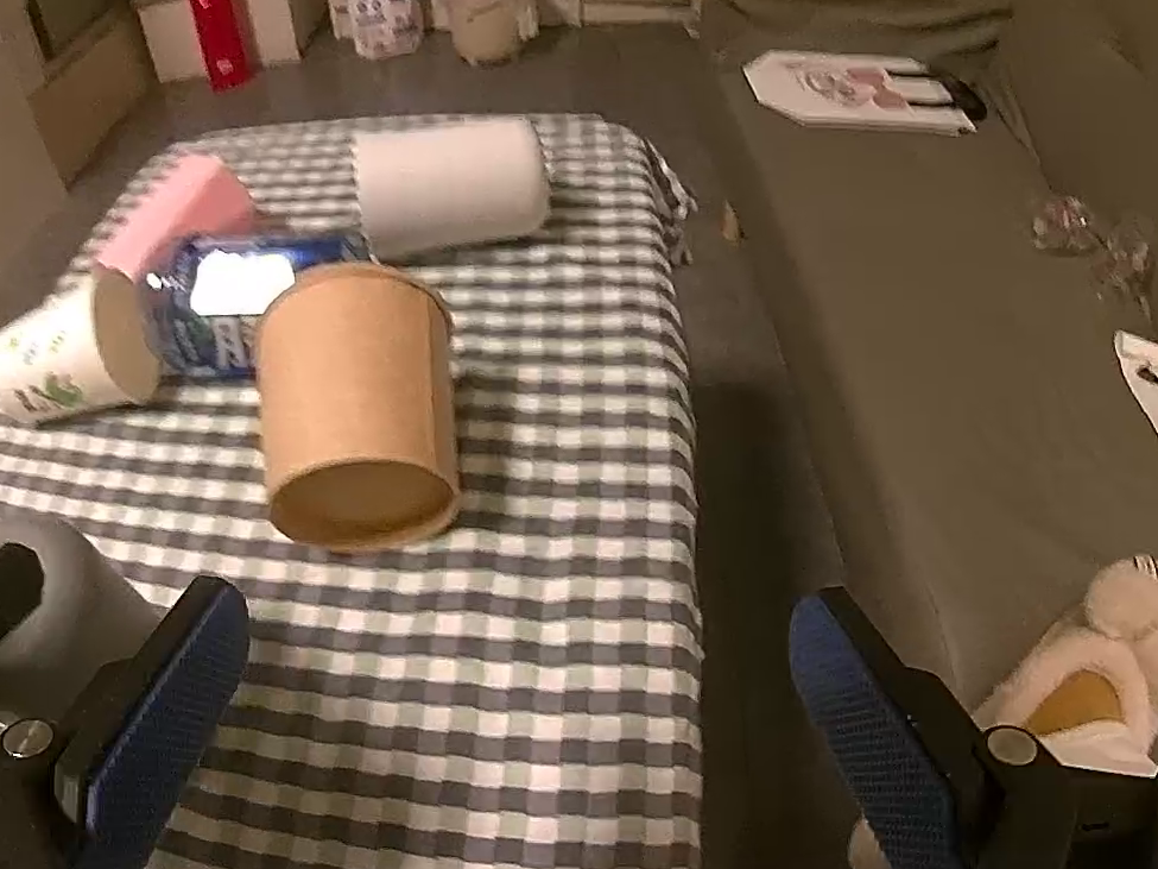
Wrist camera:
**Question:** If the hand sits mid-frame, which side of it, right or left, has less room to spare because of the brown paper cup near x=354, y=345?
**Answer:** left

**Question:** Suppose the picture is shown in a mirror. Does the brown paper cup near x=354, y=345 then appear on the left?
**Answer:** no

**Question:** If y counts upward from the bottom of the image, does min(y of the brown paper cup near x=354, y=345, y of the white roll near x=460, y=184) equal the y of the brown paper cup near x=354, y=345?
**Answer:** yes

